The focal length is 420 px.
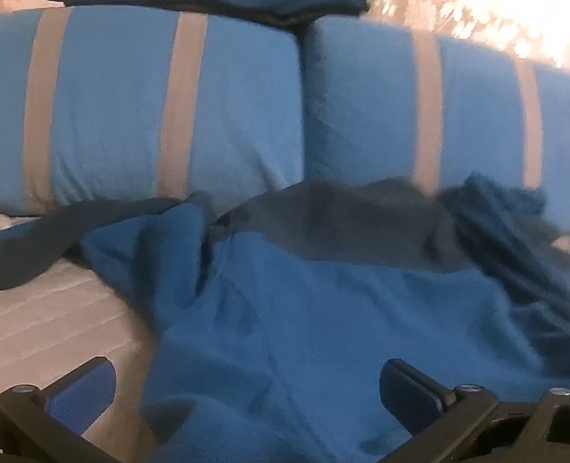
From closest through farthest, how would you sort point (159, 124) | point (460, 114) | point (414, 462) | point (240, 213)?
point (414, 462) < point (240, 213) < point (159, 124) < point (460, 114)

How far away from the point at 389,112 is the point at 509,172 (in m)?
0.235

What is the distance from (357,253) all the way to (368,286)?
44 millimetres

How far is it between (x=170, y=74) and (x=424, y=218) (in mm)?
382

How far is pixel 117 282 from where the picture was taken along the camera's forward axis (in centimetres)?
41.0

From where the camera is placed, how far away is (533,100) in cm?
61.5

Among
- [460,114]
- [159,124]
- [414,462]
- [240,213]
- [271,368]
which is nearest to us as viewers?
[414,462]

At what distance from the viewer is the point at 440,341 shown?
36.6cm

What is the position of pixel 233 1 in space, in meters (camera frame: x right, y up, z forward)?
(-0.070, 0.344, 0.549)

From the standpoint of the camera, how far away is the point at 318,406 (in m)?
0.272

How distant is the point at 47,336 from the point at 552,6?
1.115 m

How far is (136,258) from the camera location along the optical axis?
0.418 meters

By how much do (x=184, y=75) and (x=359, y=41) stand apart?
264mm

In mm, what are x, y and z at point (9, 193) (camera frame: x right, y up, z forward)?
(-377, 61, 484)

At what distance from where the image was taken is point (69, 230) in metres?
0.428

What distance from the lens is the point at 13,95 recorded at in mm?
458

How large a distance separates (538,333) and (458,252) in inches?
5.76

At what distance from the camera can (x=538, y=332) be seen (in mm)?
374

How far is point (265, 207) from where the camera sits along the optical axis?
458mm

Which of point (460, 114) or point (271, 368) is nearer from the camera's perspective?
point (271, 368)

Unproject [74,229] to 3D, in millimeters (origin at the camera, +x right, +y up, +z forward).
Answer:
(-238, 6, 431)

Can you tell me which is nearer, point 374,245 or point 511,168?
point 374,245

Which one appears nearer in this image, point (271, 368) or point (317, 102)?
point (271, 368)
